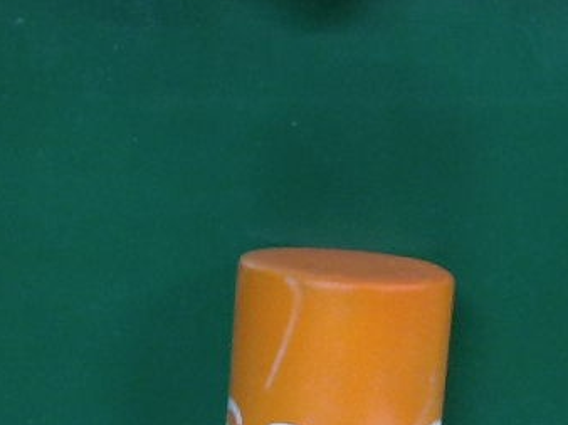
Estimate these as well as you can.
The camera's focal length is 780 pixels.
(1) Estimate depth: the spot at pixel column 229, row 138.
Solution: 18.0 centimeters.
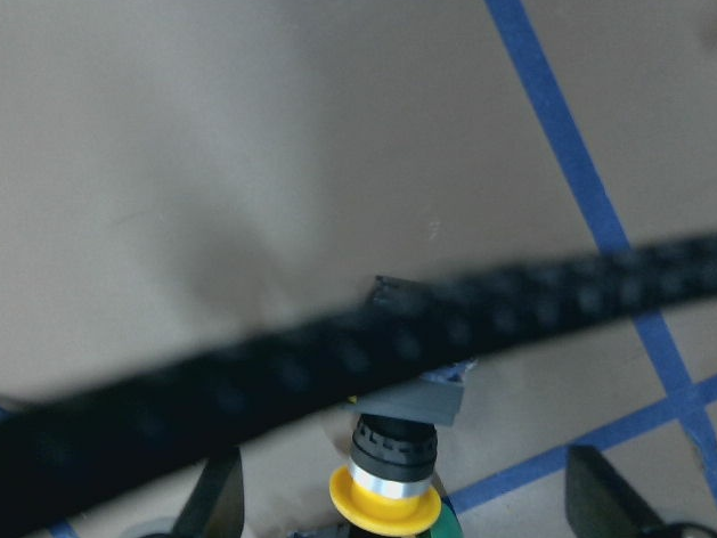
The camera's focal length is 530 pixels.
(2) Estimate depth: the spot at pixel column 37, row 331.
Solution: 19.6 centimeters.
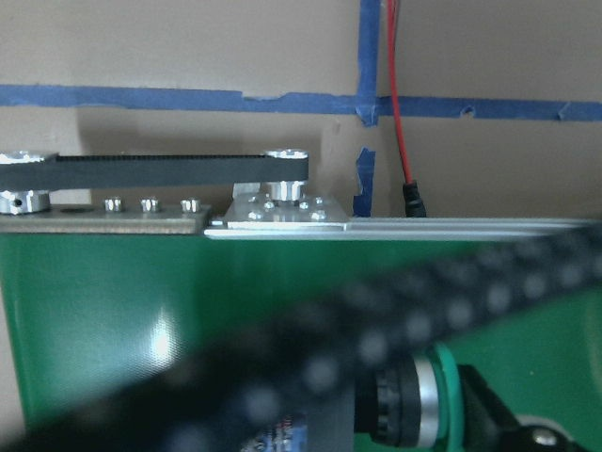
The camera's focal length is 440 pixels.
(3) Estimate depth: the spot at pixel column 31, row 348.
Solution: 17.0 centimeters.
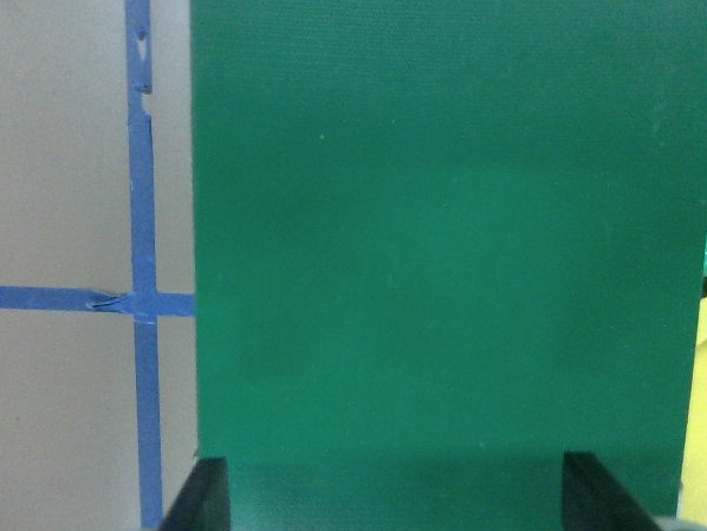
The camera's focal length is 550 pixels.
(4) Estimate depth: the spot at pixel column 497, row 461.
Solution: 16.9 centimeters.
